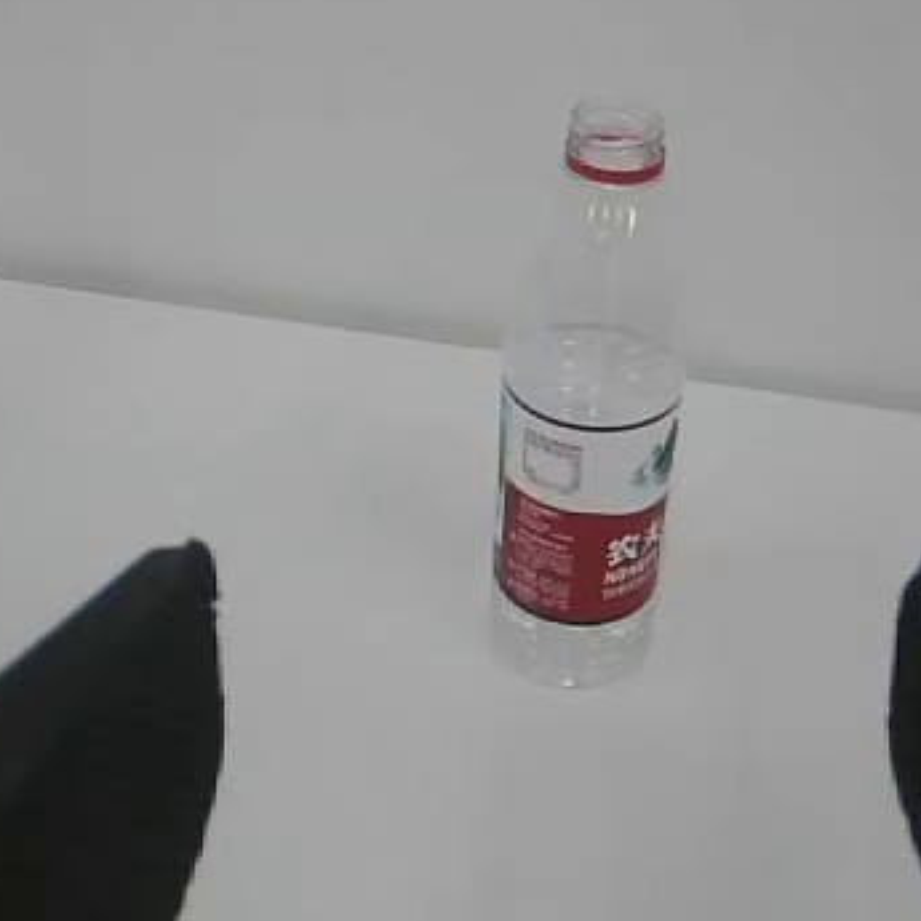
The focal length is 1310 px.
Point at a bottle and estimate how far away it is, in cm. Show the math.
Position in the image: (591, 359)
Edges: (503, 391), (679, 398)
Apparent size = √((679 − 503)² + (398 − 391)²) = 176 px
Physical size ≈ 5.8 cm
Depth = focal length × physical size ÷ apparent size = 1310 × 5.8 ÷ 176 = 43.2 cm
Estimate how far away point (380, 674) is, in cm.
49.2
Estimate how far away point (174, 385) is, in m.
0.638
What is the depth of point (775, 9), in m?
0.592
